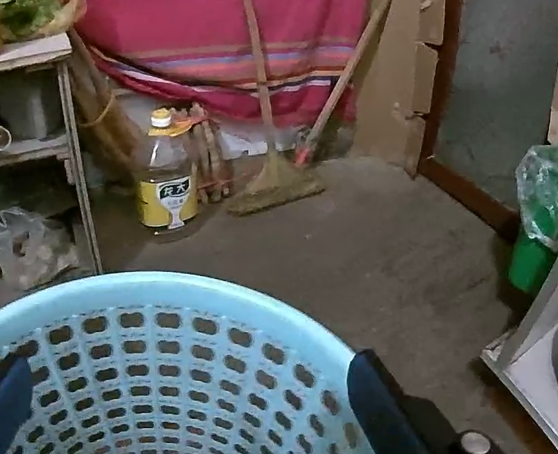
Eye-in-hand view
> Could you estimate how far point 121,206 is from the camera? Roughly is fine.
Roughly 118 cm
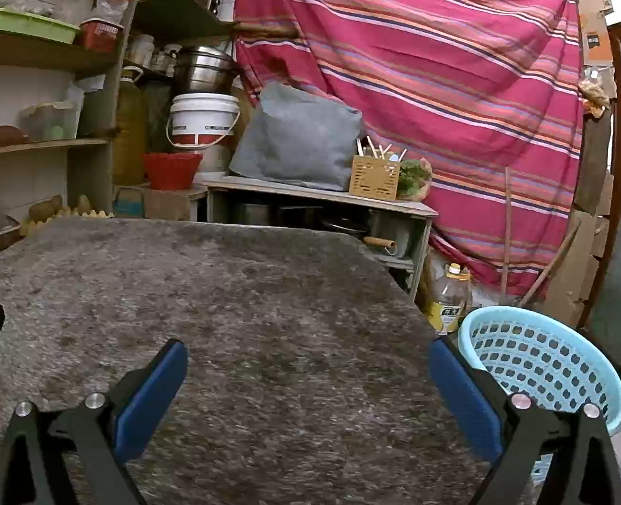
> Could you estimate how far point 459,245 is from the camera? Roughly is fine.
Roughly 128 cm
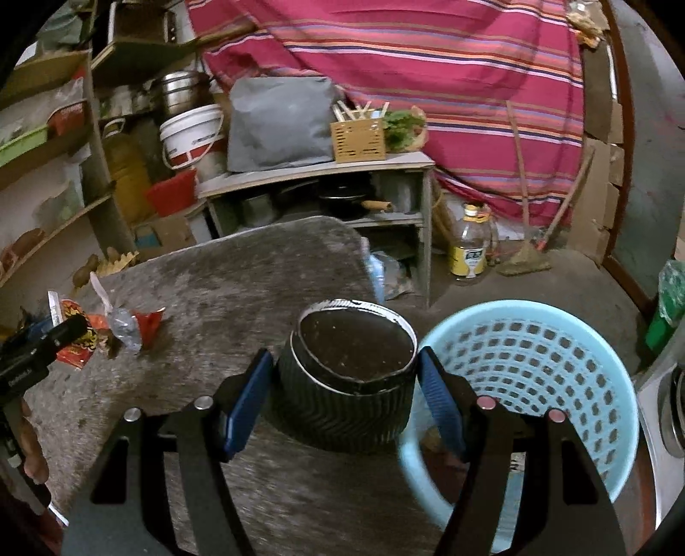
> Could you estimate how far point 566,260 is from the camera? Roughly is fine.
Roughly 106 cm
